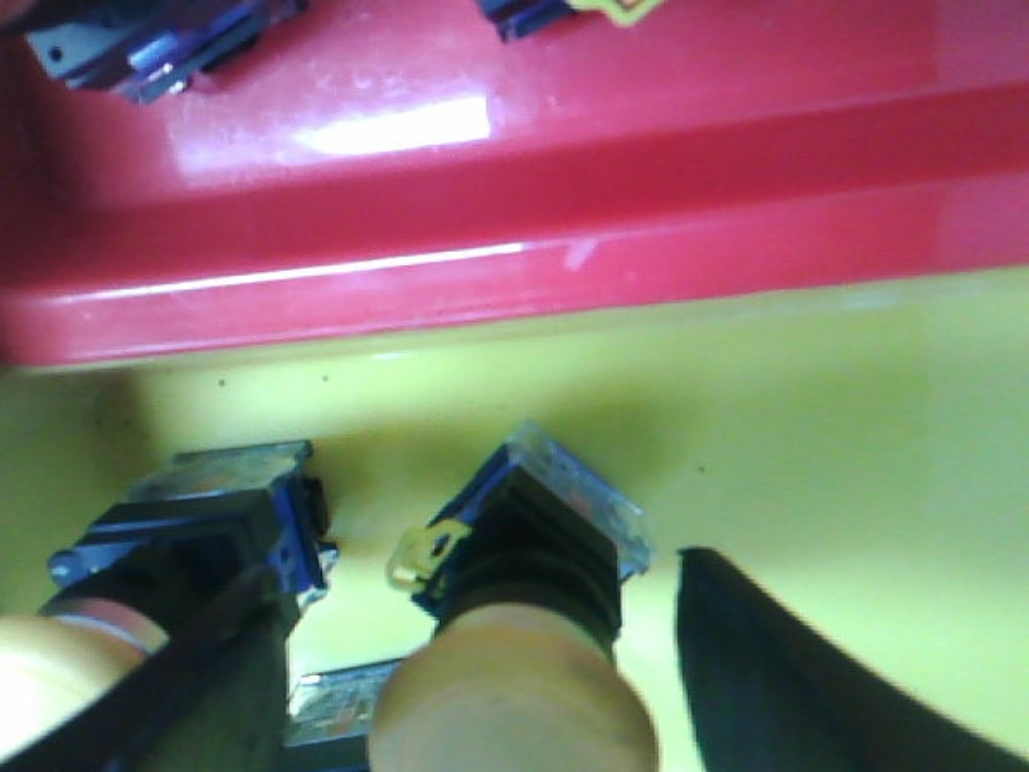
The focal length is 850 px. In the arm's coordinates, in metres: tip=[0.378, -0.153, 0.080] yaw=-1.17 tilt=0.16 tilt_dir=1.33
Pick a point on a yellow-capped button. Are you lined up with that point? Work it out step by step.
Yellow-capped button: at (516, 698)
Spot straight below the gripper: (493, 626)
Gap right in the image ~ 0.003 m
Gap up in the image ~ -0.002 m
Image right, in the arm's axes = (cos(yaw), sin(yaw)) = (cos(-1.17), sin(-1.17)) = (0.390, -0.921)
Image up, in the arm's axes = (-sin(yaw), cos(yaw)) = (0.921, 0.390)
Move = gap right * image right + gap up * image up = 0.003 * (0.390, -0.921) + (-0.002) * (0.921, 0.390) = (-0.001, -0.004) m
New position = tip + move = (0.378, -0.153) + (-0.001, -0.004) = (0.377, -0.157) m
Length of the move = sqrt((-0.001)**2 + (-0.004)**2) = 0.004 m
Lined up (within 0.02 m)? 0.004 < 0.02, so yes
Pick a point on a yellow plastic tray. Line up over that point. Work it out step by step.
Yellow plastic tray: at (823, 448)
Spot straight below the gripper: (493, 626)
Gap right in the image ~ 0.058 m
Gap up in the image ~ 0.006 m
Image right, in the arm's axes = (cos(yaw), sin(yaw)) = (cos(-1.17), sin(-1.17)) = (0.390, -0.921)
Image up, in the arm's axes = (-sin(yaw), cos(yaw)) = (0.921, 0.390)
Move = gap right * image right + gap up * image up = 0.058 * (0.390, -0.921) + 0.006 * (0.921, 0.390) = (0.028, -0.051) m
New position = tip + move = (0.378, -0.153) + (0.028, -0.051) = (0.406, -0.204) m
Length of the move = sqrt(0.028**2 + (-0.051)**2) = 0.058 m
Lined up before moving (within 0.02 m)? 0.058 >= 0.02, so no
